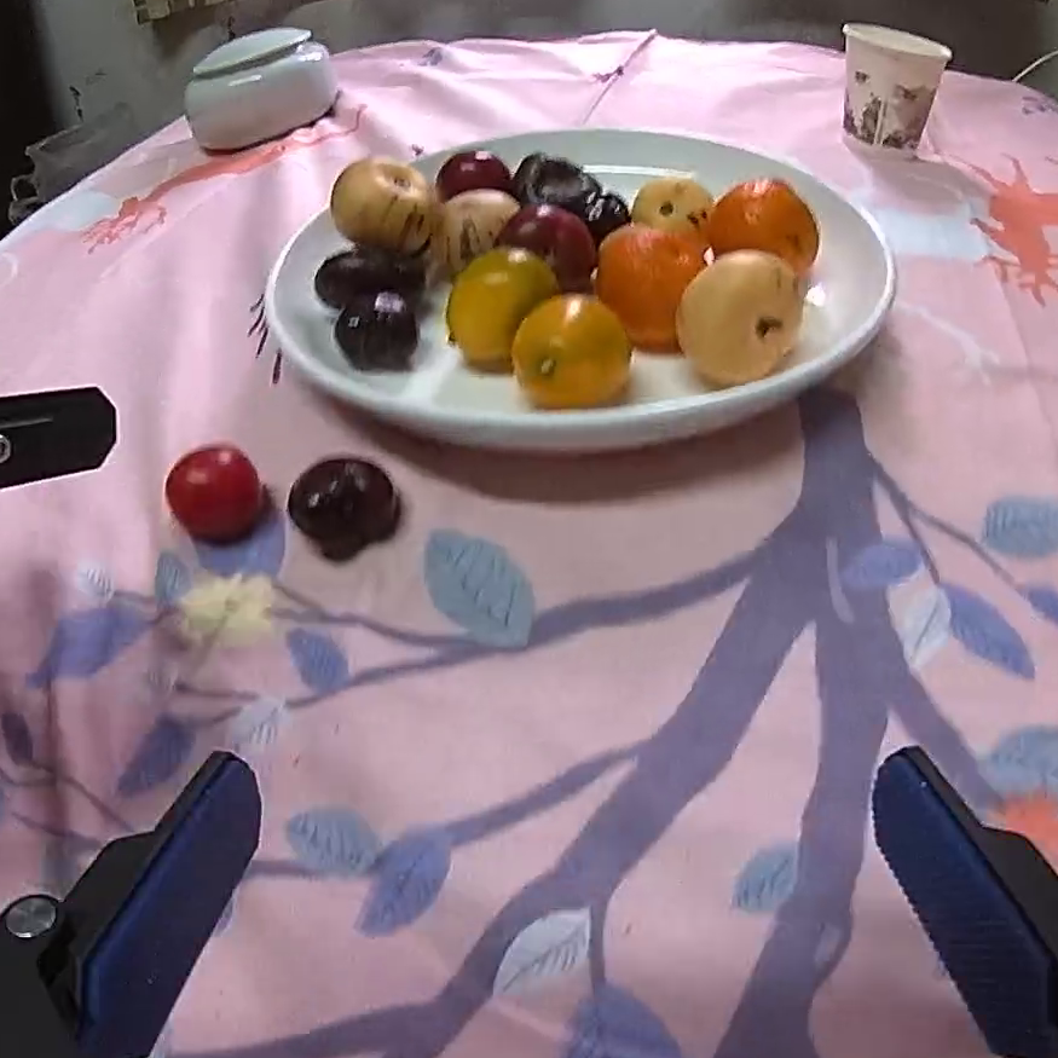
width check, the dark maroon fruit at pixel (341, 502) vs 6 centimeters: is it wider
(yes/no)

no

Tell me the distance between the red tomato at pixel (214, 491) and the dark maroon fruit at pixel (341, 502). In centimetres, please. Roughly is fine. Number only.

5

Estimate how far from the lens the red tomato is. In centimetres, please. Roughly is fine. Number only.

22

